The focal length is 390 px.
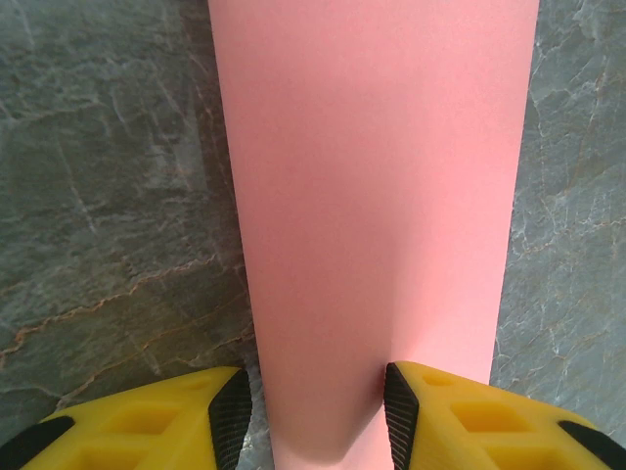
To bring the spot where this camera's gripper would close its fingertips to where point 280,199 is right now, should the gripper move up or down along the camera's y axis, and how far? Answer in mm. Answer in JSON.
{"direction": "up", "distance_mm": 42}

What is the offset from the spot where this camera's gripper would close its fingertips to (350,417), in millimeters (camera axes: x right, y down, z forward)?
(10, 12, 4)

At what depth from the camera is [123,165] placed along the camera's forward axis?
0.217 ft

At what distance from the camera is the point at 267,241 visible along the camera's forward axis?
0.08m

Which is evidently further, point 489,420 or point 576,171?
point 576,171

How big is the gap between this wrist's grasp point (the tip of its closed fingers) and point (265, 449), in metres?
0.03

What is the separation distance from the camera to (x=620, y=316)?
178mm

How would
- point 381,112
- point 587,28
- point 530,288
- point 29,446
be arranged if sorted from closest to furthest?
point 29,446
point 381,112
point 587,28
point 530,288

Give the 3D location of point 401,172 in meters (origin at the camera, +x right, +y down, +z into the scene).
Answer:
(0.021, -0.014, 0.085)

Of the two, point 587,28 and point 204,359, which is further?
point 587,28

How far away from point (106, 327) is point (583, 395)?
216 millimetres

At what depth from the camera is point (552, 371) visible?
164 millimetres

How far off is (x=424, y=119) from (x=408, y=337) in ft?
0.18

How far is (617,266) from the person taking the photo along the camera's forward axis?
0.16 metres

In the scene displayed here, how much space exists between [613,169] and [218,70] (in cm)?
14.3

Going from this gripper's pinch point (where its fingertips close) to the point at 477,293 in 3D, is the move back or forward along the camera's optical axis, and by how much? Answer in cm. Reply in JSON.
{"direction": "forward", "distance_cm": 2.5}

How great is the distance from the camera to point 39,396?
0.07 m

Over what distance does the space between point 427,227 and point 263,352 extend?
50 mm

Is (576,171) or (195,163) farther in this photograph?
(576,171)

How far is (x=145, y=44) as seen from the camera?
0.204 ft

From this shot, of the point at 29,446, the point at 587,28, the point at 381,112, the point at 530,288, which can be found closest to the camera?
the point at 29,446

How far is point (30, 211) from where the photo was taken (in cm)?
6.2

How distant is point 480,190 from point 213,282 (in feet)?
0.24

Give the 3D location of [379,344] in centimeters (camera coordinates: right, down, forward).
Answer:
(1.8, 2.7, 9.5)

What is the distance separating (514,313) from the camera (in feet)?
0.45

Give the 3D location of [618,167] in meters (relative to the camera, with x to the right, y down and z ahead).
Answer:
(0.112, -0.025, 0.138)

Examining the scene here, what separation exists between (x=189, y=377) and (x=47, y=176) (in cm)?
4.6
